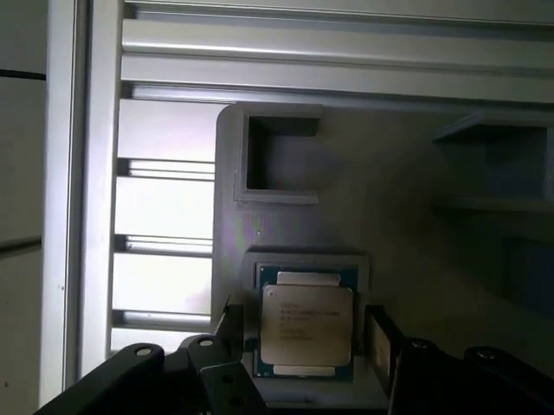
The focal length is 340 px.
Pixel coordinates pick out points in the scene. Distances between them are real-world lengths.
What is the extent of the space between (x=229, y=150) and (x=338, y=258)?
0.241 feet

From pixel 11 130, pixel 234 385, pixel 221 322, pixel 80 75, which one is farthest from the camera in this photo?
pixel 11 130

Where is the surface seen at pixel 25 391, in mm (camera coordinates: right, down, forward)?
(-770, 549, 1034)

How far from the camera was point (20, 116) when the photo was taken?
3.267ft

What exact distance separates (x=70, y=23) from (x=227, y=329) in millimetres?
170

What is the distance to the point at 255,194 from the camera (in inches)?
5.17

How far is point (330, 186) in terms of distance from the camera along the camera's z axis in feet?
0.56

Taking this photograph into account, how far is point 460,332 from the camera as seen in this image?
173 millimetres

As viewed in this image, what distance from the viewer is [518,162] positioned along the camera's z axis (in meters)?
0.15

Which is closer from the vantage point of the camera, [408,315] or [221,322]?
[221,322]

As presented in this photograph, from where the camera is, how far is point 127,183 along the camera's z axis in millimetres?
176

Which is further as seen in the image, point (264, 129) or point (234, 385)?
point (264, 129)

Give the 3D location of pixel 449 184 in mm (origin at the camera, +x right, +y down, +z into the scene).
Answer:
(85, -13, 169)

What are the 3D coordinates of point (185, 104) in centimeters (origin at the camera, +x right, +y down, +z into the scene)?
(-4.7, -5.5, 17.4)

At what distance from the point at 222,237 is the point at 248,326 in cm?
4.4

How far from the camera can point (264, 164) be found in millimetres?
169

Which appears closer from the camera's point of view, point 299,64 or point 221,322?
point 221,322

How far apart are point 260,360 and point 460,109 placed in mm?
161

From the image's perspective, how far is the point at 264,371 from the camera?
0.16 m

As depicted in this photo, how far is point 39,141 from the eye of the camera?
99.7 cm

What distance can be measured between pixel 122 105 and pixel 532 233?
21.8 centimetres

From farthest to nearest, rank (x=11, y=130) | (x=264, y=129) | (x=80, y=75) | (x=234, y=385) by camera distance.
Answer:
(x=11, y=130), (x=80, y=75), (x=264, y=129), (x=234, y=385)

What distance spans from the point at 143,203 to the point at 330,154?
9.9cm
